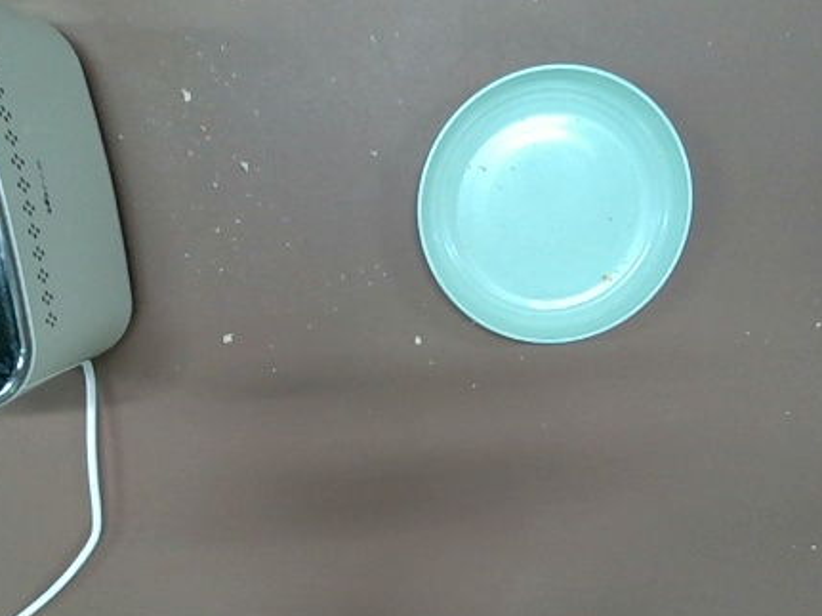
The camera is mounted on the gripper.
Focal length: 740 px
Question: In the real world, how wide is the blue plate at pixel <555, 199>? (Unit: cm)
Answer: I'd say 19.7 centimeters.

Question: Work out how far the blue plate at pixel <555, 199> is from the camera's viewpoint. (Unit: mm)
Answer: 550 millimeters.

